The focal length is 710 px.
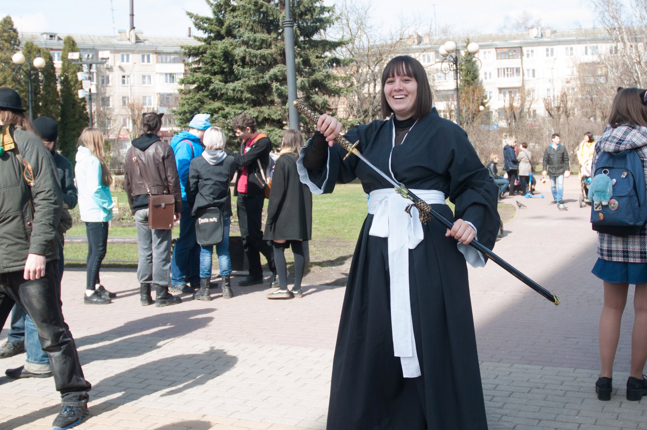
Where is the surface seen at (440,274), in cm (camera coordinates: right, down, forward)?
(56, 28, 336)

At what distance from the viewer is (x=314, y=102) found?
3066 cm

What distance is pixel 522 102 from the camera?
140 feet

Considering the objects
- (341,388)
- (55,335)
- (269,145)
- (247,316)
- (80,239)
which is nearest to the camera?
(341,388)

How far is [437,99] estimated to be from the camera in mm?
53881

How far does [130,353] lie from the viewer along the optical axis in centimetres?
617

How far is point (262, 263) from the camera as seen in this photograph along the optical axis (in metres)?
10.7

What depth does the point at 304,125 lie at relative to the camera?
110ft

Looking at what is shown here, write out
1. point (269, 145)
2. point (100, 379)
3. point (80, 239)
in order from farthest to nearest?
1. point (80, 239)
2. point (269, 145)
3. point (100, 379)

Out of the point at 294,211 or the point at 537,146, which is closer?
the point at 294,211

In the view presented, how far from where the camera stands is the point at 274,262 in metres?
8.38

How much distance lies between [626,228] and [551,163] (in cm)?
1447

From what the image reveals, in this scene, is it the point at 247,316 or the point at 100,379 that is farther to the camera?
the point at 247,316

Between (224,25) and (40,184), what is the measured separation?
2993cm

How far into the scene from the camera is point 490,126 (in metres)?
40.3

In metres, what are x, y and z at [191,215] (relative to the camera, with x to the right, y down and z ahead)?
(-1.49, -0.01, 8.17)

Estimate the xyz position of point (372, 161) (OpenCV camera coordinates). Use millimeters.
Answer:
(252, -274, 3590)

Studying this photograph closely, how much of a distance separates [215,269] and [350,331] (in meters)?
6.87

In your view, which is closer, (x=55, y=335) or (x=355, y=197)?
(x=55, y=335)

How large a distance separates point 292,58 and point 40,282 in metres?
6.17

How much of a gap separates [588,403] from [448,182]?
1.93 meters

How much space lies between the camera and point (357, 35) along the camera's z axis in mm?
41076

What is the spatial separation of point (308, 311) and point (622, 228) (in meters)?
3.85
